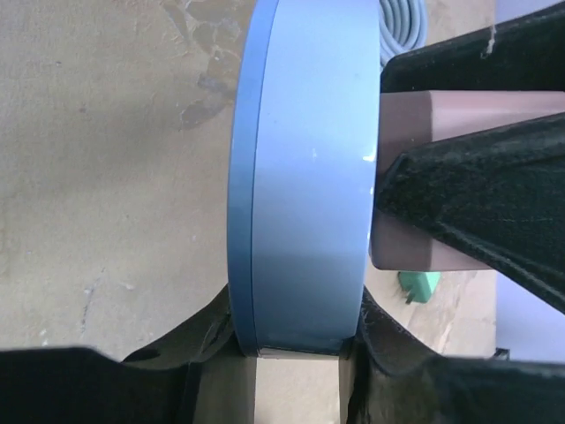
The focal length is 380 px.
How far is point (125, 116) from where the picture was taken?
0.212m

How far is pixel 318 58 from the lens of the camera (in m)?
0.075

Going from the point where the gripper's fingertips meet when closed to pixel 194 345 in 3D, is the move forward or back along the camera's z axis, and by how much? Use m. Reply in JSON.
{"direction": "back", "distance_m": 0.069}

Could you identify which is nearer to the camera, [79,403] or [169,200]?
[79,403]

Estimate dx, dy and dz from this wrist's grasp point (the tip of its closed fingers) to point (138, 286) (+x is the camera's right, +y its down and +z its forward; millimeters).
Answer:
(-87, 15, 71)

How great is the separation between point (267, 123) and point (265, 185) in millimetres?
12

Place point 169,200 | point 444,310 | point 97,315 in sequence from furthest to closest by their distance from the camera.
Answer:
1. point 444,310
2. point 169,200
3. point 97,315

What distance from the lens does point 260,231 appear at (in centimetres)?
7.4

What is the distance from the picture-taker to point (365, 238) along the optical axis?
7.3cm

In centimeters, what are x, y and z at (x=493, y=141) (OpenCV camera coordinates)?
(3.5, -1.2, 6.0)

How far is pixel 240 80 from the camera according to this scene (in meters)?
0.075

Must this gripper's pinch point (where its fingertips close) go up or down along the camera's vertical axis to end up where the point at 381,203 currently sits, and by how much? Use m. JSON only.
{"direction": "up", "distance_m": 0.028}

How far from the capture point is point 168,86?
228 mm

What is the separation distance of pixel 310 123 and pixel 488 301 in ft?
2.195

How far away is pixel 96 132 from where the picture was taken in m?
0.203

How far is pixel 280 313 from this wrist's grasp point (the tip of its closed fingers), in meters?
0.067

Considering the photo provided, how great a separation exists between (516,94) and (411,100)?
0.073 feet

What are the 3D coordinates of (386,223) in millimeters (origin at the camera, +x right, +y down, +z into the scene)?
(23, 3, 81)

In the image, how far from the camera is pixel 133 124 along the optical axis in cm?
21.5

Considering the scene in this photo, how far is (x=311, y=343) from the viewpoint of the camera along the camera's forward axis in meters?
0.086

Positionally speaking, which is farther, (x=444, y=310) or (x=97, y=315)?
(x=444, y=310)

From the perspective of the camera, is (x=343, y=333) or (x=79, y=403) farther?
(x=343, y=333)

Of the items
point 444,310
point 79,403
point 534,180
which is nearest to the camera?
point 79,403

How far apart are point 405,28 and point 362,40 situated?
29.7 centimetres

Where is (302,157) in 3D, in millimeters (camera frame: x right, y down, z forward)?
(4, -10, 72)

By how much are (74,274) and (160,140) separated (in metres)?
0.084

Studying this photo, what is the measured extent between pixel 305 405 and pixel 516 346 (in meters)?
0.536
